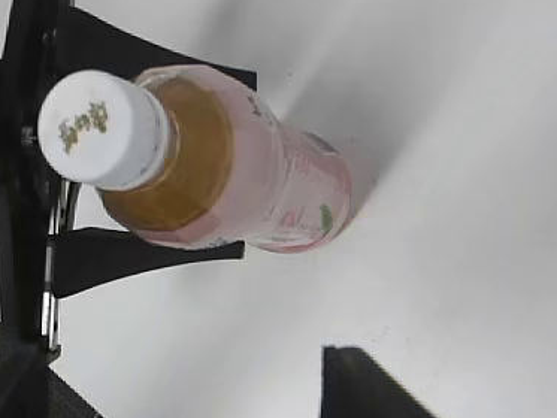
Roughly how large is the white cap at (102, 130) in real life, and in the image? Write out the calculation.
Physical size ≈ 3.9 cm
Endpoints: (39, 114), (166, 146)
Apparent size = √((166 - 39)² + (146 - 114)²) = 131 px
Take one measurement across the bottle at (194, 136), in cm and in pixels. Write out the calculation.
Physical size ≈ 6.4 cm
Endpoints: (190, 248), (197, 66)
Apparent size = √((197 - 190)² + (248 - 66)²) = 182 px
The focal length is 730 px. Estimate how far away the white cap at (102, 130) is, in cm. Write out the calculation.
Distance from the camera = focal length · physical size / apparent size = 730 · 3.9 / 131 = 21.7 cm
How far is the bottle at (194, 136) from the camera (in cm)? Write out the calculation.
Distance from the camera = focal length · physical size / apparent size = 730 · 6.4 / 182 = 25.7 cm
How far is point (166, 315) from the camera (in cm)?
42.2
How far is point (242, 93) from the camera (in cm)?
26.1
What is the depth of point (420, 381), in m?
0.362
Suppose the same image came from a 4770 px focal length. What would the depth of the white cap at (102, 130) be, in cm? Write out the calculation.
Distance from the camera = focal length · physical size / apparent size = 4770 · 3.9 / 131 = 142.0 cm
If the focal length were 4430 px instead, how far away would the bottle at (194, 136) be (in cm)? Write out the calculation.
Distance from the camera = focal length · physical size / apparent size = 4430 · 6.4 / 182 = 155.8 cm
